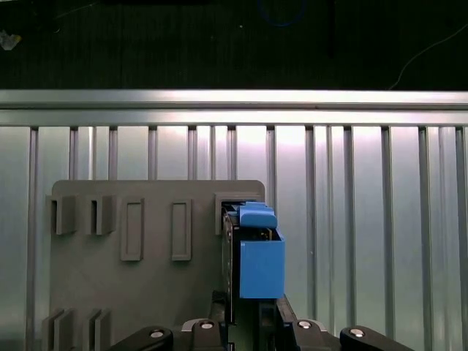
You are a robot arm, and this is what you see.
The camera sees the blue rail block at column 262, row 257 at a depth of 0.126 meters.
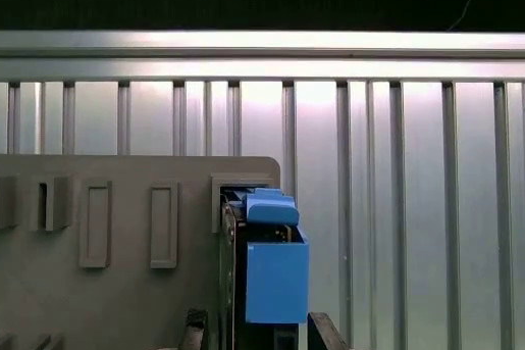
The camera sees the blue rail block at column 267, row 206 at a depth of 0.130 meters.
